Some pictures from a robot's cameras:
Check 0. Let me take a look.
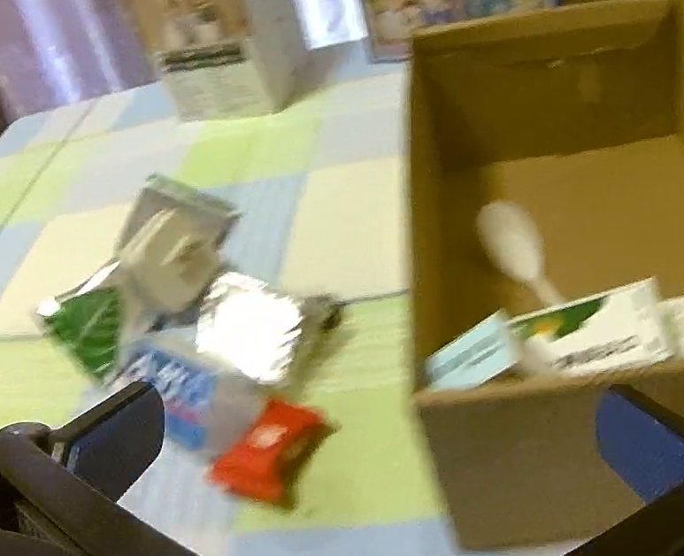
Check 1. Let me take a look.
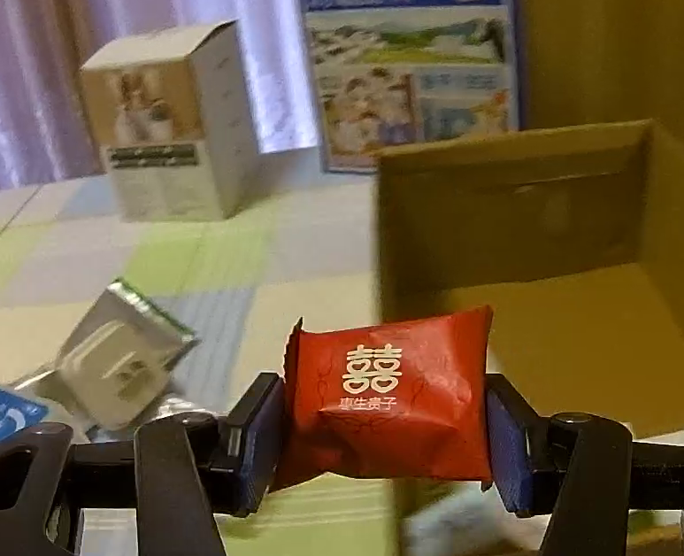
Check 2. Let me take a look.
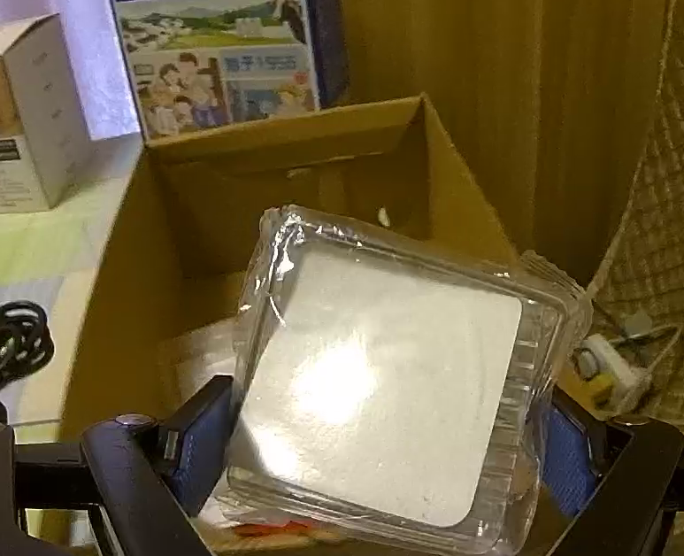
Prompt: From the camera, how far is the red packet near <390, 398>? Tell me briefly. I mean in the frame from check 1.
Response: Estimated at 5.2 inches.

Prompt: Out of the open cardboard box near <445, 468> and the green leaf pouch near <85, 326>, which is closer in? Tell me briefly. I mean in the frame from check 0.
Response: The open cardboard box is closer to the camera.

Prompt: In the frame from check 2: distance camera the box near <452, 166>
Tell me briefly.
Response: It's roughly 15.9 inches from the lens.

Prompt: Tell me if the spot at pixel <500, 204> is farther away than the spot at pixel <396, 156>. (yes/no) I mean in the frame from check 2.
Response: Yes.

